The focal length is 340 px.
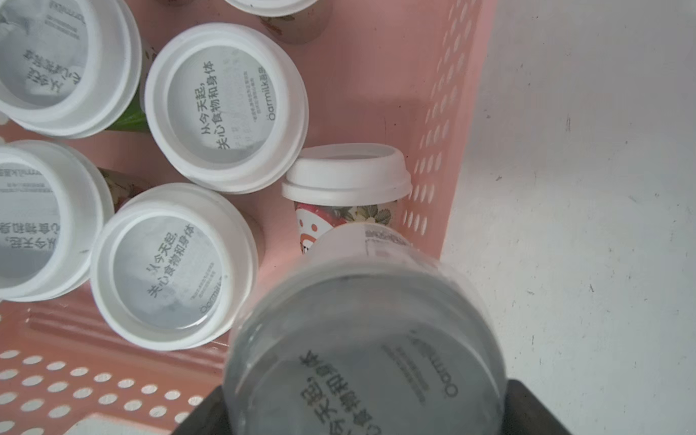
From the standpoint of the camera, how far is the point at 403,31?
0.728 ft

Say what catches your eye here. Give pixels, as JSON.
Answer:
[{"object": "eighth cup", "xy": [366, 388]}]

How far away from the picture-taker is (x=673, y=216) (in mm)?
238

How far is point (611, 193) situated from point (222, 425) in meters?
0.268

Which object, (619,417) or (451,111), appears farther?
(619,417)

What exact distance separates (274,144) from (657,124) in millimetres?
259

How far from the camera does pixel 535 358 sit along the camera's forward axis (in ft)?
0.799

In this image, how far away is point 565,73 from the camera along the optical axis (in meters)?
0.228

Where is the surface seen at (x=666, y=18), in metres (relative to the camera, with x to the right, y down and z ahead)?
(0.215, -0.127, 0.227)

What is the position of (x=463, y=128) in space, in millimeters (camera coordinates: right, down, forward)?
(53, -39, 156)

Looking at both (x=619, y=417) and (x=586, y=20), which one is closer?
(x=586, y=20)

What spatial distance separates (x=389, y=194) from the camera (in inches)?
6.83

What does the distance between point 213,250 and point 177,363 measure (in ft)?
0.400

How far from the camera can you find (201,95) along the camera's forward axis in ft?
0.505

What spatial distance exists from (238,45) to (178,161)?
0.057 meters

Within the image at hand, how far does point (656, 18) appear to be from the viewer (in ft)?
0.744

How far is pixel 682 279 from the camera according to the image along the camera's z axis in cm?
24.2

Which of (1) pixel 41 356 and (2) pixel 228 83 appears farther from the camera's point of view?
(1) pixel 41 356
